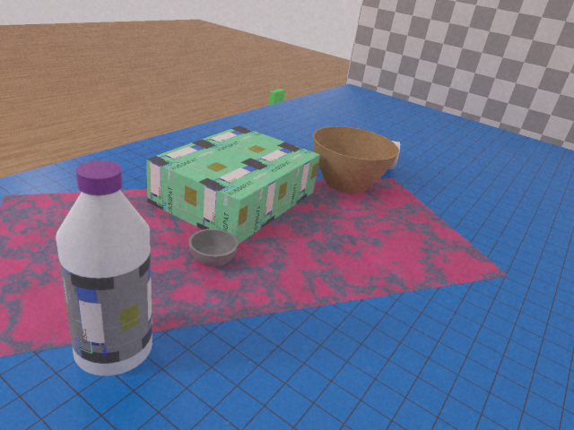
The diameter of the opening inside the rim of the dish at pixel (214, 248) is 5.1cm.
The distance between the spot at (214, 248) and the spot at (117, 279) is 21.8cm.
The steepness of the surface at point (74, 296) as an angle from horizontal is 90 deg.
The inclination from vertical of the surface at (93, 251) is 30 deg.
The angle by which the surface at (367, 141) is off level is 72 deg.
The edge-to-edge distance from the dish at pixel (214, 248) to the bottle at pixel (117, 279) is 10.1cm.
